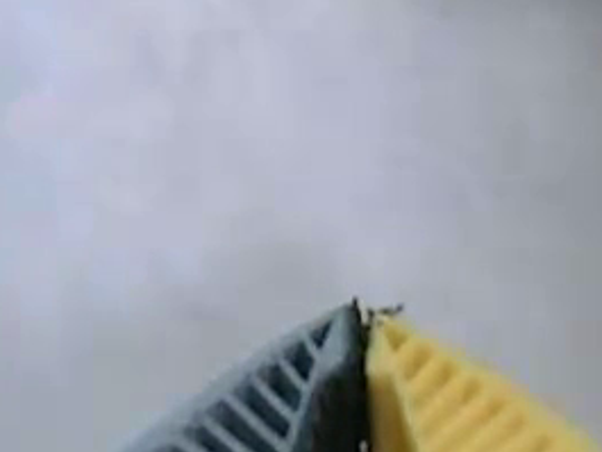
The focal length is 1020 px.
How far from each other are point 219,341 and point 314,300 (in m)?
0.016

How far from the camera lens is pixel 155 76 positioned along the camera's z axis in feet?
0.611

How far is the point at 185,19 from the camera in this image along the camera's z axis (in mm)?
189

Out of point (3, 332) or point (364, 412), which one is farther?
point (3, 332)

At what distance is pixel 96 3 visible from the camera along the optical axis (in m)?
0.193

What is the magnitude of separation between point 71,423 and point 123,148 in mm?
46

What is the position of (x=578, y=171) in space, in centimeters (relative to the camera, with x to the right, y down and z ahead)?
(4.6, -0.9, 16.6)

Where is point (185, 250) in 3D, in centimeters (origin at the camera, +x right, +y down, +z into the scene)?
(-1.9, 0.4, 17.5)

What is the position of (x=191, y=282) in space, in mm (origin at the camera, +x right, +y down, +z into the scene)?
(-18, 9, 173)

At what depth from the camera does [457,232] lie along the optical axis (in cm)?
16.7

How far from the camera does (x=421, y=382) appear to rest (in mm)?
111

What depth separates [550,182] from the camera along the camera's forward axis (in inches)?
6.54

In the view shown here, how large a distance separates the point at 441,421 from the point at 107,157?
9.7 cm

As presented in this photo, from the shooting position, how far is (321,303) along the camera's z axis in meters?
0.168

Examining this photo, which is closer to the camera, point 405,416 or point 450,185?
point 405,416

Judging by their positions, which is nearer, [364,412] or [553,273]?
[364,412]

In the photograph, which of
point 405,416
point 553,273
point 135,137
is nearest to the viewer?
point 405,416

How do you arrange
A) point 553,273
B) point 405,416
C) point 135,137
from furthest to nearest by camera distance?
point 135,137 > point 553,273 > point 405,416

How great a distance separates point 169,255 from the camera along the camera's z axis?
0.175 meters

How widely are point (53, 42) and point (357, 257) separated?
7.1 cm

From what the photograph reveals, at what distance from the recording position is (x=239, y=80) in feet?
0.599

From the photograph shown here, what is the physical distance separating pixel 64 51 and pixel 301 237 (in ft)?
0.190

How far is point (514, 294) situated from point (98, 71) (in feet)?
0.277
